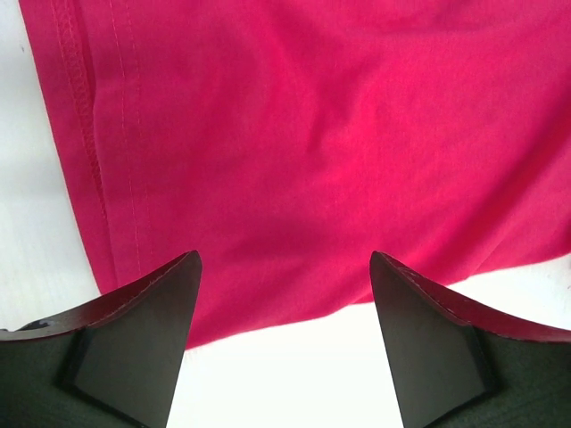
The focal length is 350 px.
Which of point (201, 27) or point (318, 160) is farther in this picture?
point (318, 160)

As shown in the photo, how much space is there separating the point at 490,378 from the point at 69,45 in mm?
190

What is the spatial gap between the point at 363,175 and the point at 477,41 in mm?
91

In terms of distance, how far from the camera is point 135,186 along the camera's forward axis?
0.170m

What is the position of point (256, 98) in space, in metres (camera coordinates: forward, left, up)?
(0.170, 0.015, 0.059)

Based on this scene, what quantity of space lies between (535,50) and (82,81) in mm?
231

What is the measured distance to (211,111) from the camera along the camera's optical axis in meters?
0.168

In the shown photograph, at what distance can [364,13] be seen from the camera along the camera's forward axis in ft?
0.549

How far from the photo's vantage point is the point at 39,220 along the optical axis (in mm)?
168

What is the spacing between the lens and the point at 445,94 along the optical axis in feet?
0.609

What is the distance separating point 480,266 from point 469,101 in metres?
0.098

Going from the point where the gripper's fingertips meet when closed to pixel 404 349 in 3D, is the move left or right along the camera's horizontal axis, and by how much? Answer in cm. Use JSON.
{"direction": "right", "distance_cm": 3.8}

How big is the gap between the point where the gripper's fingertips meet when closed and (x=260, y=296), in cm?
5.3

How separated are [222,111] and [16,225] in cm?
11.3

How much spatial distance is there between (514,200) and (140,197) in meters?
0.210

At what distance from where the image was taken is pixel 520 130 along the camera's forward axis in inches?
7.81

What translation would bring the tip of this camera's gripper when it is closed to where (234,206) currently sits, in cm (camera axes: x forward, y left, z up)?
(3.2, 2.6, 2.4)

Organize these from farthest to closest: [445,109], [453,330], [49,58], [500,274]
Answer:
1. [500,274]
2. [445,109]
3. [49,58]
4. [453,330]

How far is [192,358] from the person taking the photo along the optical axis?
201 millimetres

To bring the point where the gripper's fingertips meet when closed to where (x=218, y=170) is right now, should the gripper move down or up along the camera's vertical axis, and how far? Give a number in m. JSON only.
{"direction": "up", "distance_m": 0.042}

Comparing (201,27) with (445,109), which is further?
(445,109)

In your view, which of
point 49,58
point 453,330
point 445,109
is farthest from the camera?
point 445,109

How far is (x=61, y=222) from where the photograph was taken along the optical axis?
0.170m

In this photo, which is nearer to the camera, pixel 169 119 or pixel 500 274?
pixel 169 119

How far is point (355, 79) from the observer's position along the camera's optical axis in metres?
0.175

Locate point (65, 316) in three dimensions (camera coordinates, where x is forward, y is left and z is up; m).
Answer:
(0.080, 0.052, -0.023)

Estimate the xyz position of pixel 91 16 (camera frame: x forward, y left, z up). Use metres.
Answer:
(0.149, 0.084, 0.087)
